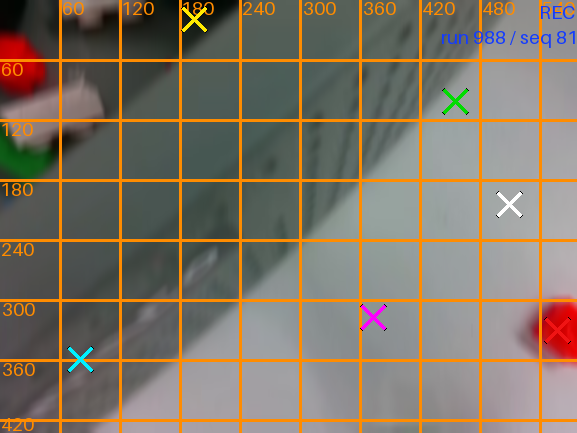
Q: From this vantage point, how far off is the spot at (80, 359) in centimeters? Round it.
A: 9
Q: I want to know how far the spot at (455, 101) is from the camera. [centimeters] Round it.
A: 21
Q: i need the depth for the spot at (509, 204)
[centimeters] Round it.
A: 20
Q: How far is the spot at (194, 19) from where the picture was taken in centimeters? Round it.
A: 22
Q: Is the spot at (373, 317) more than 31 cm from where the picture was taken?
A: No
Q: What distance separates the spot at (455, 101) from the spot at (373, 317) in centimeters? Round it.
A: 9
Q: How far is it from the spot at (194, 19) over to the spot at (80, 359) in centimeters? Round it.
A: 17
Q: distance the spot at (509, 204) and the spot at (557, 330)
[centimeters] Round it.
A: 5
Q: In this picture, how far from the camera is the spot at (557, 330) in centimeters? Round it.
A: 19
